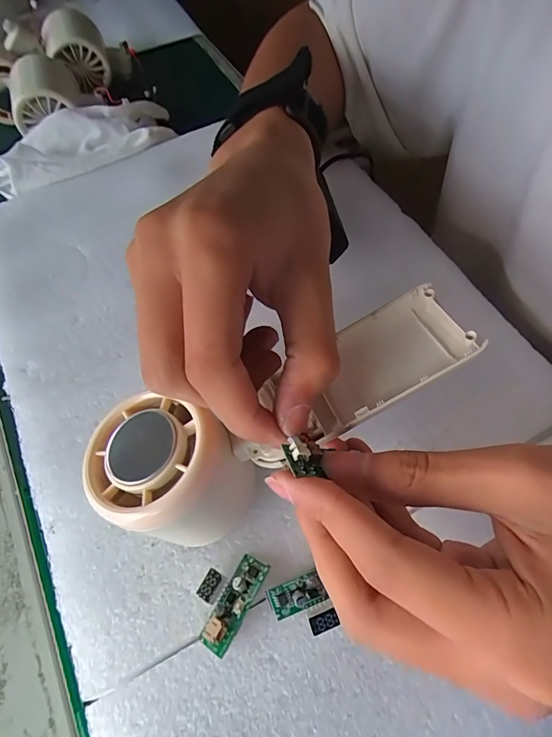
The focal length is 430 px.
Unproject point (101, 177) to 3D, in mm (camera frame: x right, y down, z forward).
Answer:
(-136, -149, 332)

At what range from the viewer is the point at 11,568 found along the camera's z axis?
0.23 metres

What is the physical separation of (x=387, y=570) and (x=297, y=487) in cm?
3.7

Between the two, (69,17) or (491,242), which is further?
(69,17)

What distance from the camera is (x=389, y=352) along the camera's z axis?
0.19 meters

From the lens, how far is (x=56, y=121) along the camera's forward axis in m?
0.34

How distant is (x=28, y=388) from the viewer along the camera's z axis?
0.797 feet

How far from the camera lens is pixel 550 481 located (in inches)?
5.01

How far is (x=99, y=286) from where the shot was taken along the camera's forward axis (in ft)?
0.91

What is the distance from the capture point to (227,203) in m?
0.14

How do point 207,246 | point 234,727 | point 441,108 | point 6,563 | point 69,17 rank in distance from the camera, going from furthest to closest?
1. point 69,17
2. point 441,108
3. point 6,563
4. point 234,727
5. point 207,246

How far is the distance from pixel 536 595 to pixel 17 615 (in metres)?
0.23

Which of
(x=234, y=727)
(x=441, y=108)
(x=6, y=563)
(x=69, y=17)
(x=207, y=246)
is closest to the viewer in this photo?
(x=207, y=246)

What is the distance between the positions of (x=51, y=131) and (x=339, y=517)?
1.220ft

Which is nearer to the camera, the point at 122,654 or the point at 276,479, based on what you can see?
the point at 276,479

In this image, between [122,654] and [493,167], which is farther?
[493,167]

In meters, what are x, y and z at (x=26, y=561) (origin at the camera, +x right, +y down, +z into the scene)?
(-0.134, 0.103, 0.228)

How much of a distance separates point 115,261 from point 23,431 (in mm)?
122

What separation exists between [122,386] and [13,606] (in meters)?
0.12

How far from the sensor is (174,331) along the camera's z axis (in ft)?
0.46

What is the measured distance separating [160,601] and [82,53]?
47.8 cm

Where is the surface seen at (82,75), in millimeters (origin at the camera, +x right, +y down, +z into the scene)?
(-187, -283, 411)

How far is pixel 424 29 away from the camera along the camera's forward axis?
242mm
